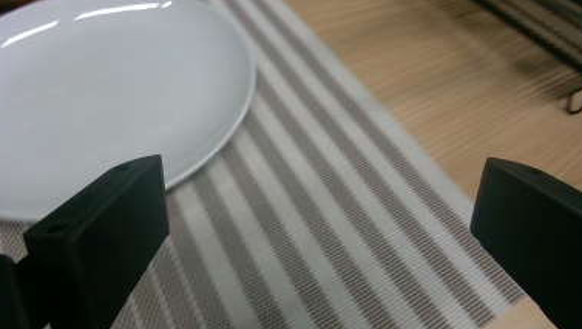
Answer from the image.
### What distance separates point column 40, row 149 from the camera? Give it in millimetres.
202

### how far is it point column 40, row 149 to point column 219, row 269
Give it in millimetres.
136

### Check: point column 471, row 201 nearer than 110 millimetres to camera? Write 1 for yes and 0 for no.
0

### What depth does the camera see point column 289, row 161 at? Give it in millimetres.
209

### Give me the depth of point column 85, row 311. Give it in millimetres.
62

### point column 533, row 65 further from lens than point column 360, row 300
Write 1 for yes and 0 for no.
1

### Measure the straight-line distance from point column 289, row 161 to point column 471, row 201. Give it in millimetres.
112

